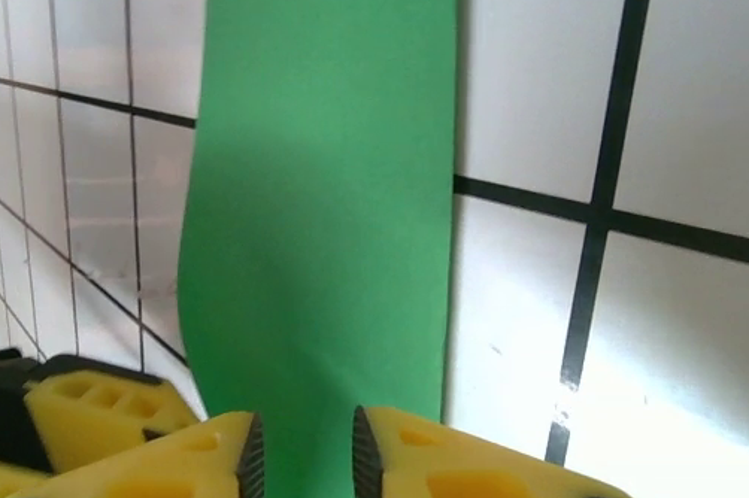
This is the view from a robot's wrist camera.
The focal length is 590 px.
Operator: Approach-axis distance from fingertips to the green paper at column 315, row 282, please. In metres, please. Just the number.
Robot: 0.076
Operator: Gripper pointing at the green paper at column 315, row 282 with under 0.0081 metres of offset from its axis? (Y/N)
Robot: N.
